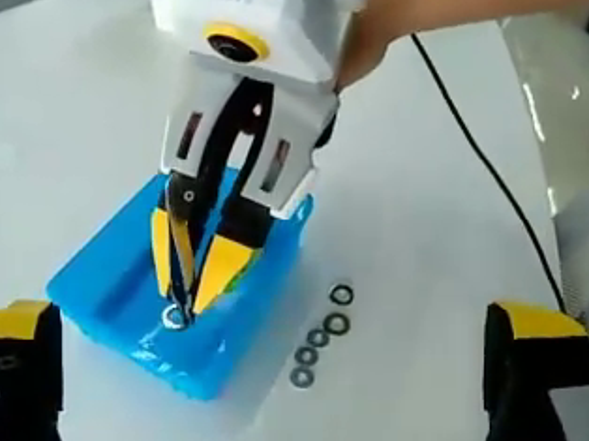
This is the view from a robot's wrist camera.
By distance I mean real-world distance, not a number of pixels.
est. distance the point at 68,229 to the point at 44,107:
24 cm
the point at 528,57–the point at 105,10 distance:
328 cm
the point at 528,57 compared to the point at 8,91, nearer:
the point at 8,91
sensor-to-point at 105,10 distance:
73 cm
depth to the point at 366,411:
24 cm
the point at 280,374 distance from the point at 366,411:
6 cm
